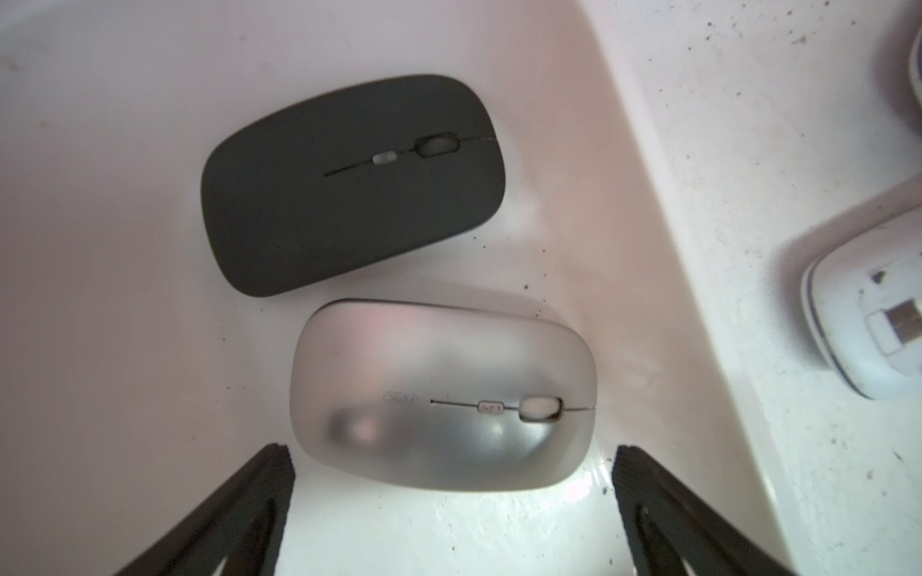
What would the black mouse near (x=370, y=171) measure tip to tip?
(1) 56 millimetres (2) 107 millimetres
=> 2
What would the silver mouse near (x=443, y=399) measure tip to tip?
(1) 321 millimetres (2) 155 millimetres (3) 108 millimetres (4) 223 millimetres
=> 3
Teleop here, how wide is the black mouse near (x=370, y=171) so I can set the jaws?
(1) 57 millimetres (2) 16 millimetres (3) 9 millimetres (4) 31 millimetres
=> 1
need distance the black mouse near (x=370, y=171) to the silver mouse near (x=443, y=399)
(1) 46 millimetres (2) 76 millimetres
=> 2
